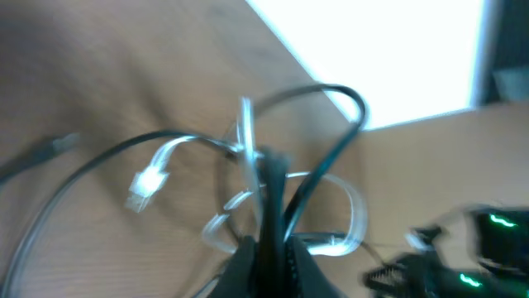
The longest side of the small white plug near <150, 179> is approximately 4.2 cm.
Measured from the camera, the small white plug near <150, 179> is 24.5 cm away.
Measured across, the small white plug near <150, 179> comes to 2.1 cm.
